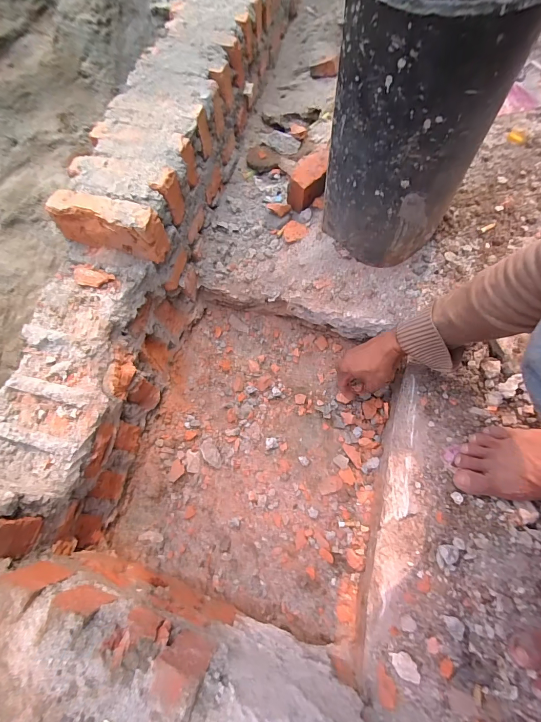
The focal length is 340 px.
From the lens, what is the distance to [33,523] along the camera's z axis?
0.379 meters

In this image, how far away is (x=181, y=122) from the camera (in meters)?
0.523

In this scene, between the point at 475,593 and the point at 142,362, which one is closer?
the point at 475,593

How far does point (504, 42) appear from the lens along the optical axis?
0.308 m

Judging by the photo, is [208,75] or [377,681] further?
[208,75]

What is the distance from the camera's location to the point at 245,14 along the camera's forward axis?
627mm

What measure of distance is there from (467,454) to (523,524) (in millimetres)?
106

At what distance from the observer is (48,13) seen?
83.6 centimetres

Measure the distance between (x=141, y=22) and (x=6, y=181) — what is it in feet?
1.492

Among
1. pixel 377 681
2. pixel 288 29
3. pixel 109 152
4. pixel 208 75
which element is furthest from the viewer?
pixel 288 29

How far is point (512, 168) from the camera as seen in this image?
0.655m

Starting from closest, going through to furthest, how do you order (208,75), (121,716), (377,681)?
(121,716) < (377,681) < (208,75)

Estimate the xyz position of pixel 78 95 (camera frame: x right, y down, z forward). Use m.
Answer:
(-0.475, -0.658, 0.835)

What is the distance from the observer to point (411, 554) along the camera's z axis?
466 mm

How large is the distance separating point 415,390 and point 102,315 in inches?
19.74

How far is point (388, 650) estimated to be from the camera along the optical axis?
16.79 inches

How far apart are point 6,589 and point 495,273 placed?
589mm

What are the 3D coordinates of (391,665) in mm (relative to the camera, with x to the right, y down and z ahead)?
(150, 377, 417)

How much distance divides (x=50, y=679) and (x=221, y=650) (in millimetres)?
146

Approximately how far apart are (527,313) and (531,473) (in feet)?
0.734

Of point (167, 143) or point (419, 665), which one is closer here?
point (419, 665)

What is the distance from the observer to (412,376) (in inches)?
22.32

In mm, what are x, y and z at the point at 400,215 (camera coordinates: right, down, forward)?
(188, -210, 486)
